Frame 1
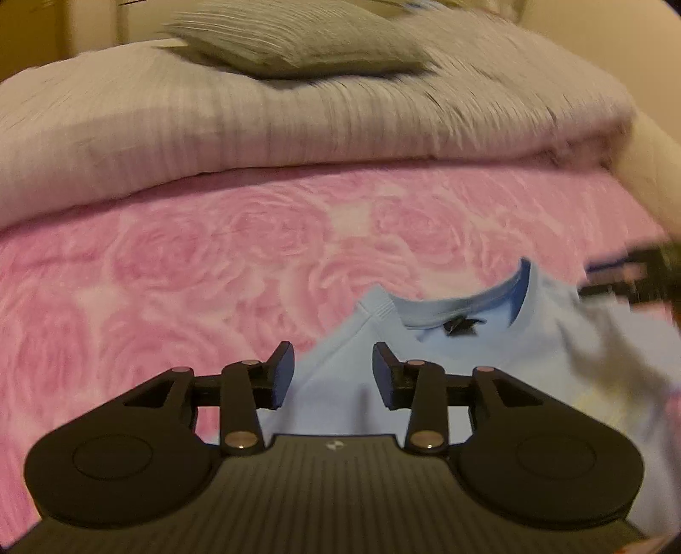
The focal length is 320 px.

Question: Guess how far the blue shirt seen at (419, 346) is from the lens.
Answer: 23.7 cm.

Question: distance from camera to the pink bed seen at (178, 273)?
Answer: 26.5 cm.

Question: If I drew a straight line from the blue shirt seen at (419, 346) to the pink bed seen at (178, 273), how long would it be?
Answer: 21.5 cm.

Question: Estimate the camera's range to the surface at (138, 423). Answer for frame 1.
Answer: 5.9 cm.

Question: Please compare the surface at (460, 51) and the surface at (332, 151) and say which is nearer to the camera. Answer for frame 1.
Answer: The surface at (332, 151).

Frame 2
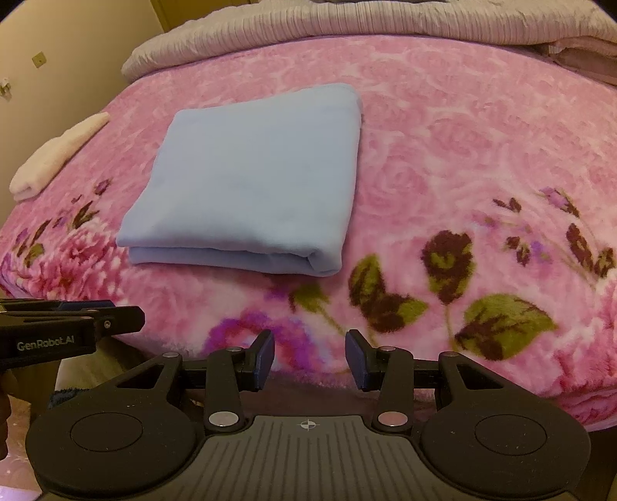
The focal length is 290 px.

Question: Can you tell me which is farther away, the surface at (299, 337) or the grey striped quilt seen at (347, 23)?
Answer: The grey striped quilt seen at (347, 23).

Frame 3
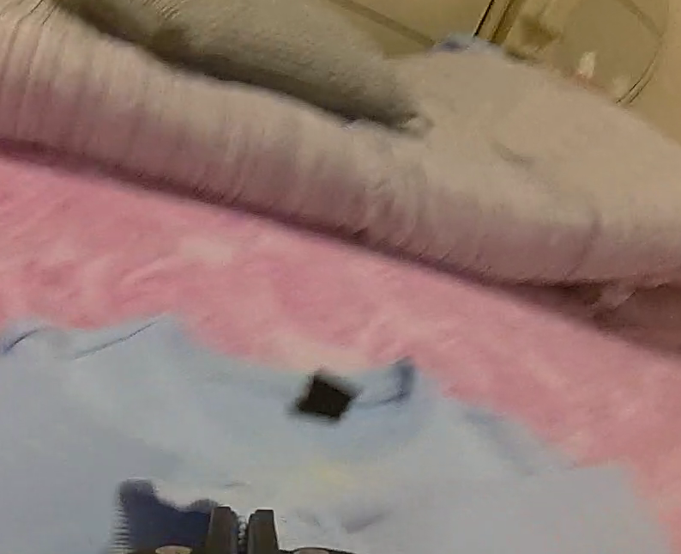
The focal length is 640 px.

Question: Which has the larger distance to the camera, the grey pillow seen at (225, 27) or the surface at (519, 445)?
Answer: The grey pillow seen at (225, 27).

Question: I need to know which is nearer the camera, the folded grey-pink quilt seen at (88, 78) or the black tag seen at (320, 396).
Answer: The black tag.

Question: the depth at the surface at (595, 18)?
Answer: 178.4 cm.

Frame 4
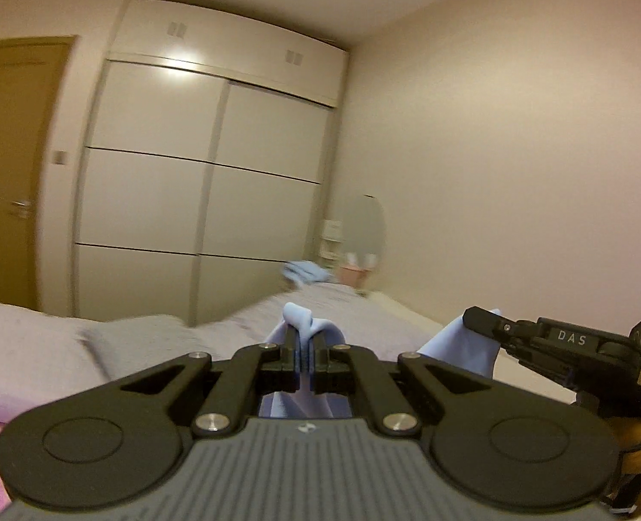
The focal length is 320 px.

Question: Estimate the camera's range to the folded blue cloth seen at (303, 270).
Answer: 196.8 cm.

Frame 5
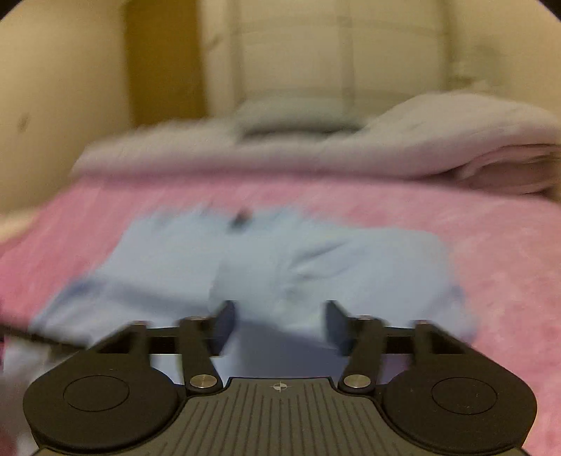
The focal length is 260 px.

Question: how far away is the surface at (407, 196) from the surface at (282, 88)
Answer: 164.3 cm.

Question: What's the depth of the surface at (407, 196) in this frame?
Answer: 51.6 cm.

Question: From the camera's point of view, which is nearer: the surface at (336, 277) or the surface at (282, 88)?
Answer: The surface at (336, 277).

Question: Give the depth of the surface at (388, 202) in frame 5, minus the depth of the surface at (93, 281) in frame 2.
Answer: 21.4 cm.

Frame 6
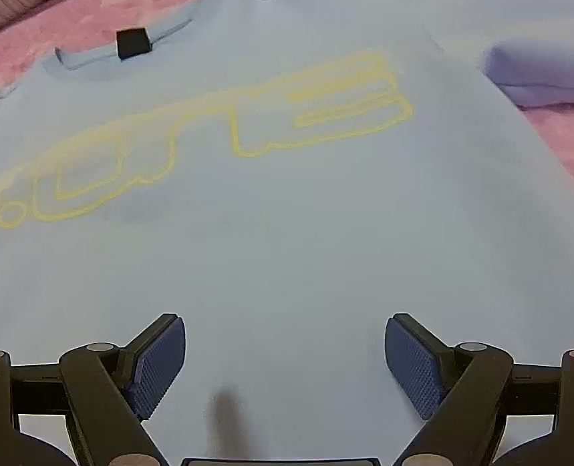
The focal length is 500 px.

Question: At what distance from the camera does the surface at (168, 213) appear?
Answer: 26.5 cm.

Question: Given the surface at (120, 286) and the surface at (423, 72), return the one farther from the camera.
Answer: The surface at (423, 72).

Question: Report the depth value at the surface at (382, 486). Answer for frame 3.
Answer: 33.6 cm.

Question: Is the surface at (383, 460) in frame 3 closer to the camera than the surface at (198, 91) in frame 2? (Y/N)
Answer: Y.

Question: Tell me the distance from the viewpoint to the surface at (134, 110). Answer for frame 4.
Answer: 155.5 cm.

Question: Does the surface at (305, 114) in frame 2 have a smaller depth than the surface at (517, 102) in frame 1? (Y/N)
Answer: Y.

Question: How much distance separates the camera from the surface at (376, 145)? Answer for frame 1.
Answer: 39.5 cm.

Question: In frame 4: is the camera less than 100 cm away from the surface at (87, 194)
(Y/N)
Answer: N.

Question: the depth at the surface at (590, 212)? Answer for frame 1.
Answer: 49.7 cm.

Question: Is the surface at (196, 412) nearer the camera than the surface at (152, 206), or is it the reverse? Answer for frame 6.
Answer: The surface at (196, 412).

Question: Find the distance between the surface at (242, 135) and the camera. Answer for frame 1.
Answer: 31.8 cm.

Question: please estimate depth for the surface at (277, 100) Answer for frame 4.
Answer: 202.1 cm.

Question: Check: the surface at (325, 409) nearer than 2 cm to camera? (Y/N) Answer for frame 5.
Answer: N.

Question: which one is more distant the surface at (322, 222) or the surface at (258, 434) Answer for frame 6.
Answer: The surface at (322, 222).

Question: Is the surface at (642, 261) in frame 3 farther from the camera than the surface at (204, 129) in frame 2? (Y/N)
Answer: Y.

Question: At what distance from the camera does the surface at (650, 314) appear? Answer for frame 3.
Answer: 90.6 cm.

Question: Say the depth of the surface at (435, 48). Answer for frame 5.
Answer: 129.0 cm.

